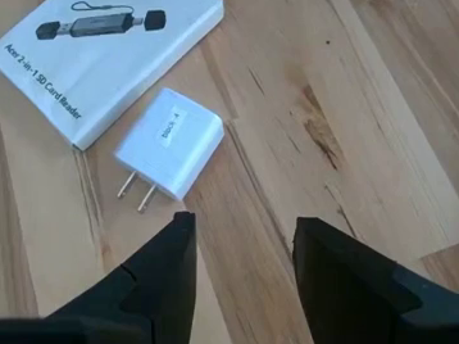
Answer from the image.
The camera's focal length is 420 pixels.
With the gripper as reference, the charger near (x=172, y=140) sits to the left.
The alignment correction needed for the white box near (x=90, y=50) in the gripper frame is 3.1 in to the left and 1.2 in up.
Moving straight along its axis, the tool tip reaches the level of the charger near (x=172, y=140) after 3.8 in.
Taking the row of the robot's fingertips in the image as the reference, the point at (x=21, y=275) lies below it.
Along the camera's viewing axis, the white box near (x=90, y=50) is 9.3 in out.
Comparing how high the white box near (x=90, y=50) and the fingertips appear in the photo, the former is higher.
